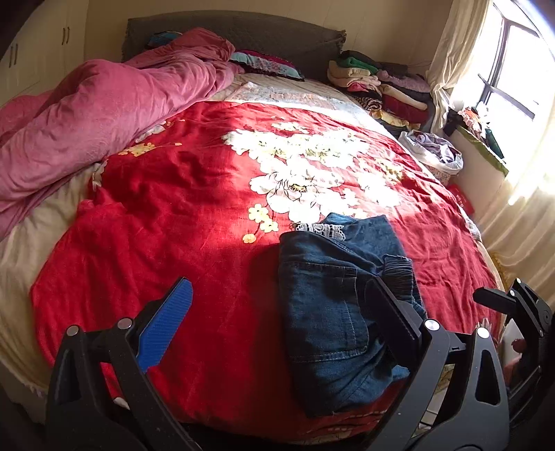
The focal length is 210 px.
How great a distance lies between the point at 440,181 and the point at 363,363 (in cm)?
165.9

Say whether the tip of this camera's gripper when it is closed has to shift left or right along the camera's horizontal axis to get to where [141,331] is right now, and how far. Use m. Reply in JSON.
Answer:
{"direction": "left", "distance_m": 0.051}

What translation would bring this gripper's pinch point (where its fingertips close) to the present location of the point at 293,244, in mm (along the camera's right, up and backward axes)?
(17, 11, -93)

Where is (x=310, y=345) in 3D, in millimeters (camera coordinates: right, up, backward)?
(28, -104, -156)

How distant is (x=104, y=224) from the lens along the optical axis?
0.211 m

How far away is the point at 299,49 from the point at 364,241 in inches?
80.15

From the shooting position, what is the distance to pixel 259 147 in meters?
0.389

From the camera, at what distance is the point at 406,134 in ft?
4.720

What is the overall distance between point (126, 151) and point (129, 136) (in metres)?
0.102

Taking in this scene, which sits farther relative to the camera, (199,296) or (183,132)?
(183,132)

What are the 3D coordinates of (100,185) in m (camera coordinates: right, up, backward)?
(-0.288, 0.058, -0.255)

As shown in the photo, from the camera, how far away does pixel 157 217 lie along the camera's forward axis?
9.87 inches

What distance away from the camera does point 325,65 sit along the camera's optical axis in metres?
1.613

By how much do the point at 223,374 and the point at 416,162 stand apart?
2.457 feet

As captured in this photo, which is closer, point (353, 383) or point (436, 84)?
point (353, 383)

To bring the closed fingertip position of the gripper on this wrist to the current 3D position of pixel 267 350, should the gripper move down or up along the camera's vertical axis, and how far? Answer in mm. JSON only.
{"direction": "down", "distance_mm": 85}

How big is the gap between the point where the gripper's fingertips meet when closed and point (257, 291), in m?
0.091

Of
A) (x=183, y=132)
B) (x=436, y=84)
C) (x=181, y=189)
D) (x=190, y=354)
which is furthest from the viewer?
(x=436, y=84)

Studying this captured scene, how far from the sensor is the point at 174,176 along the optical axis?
0.961ft

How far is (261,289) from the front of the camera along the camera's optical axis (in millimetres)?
214

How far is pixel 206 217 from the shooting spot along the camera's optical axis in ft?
0.878

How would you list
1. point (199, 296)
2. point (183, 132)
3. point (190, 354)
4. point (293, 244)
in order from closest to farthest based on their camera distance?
point (190, 354), point (199, 296), point (293, 244), point (183, 132)

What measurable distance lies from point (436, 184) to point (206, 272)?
578mm

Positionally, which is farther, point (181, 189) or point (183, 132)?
point (183, 132)

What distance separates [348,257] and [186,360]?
0.195 m

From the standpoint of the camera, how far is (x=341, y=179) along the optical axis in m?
0.383

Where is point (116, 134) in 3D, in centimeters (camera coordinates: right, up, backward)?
(-32.2, 17.5, -31.2)
